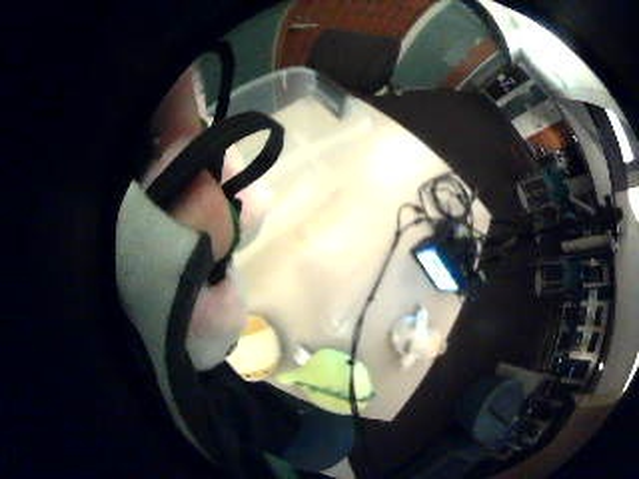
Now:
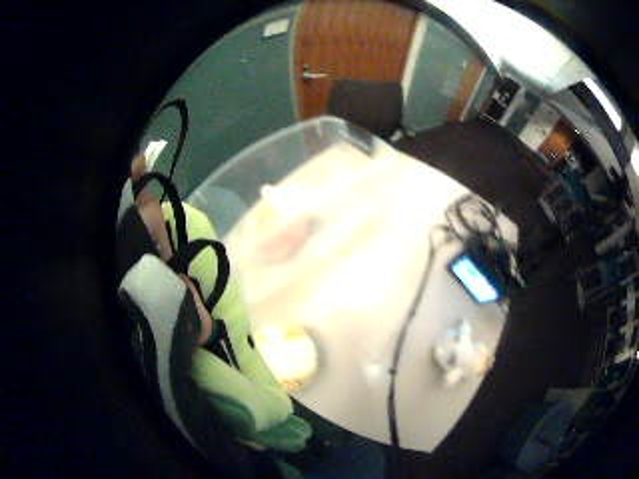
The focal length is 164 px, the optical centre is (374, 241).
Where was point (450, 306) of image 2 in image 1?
[410, 292]
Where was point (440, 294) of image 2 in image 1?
[401, 278]
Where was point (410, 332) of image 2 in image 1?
[369, 314]
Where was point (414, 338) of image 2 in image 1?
[373, 320]
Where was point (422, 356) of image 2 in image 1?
[379, 339]
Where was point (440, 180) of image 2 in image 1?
[418, 153]
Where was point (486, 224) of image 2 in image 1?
[460, 209]
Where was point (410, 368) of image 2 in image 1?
[368, 348]
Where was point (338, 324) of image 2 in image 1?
[298, 305]
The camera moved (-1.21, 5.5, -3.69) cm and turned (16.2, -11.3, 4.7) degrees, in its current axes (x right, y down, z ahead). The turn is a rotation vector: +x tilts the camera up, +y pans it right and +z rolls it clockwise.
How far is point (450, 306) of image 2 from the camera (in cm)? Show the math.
Same point in image 1: (410, 292)
Lens distortion: too large to triangulate
Depth ≈ 34.3 cm
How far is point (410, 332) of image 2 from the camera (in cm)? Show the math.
Same point in image 1: (369, 314)
Lens distortion: too large to triangulate
Depth ≈ 31.6 cm
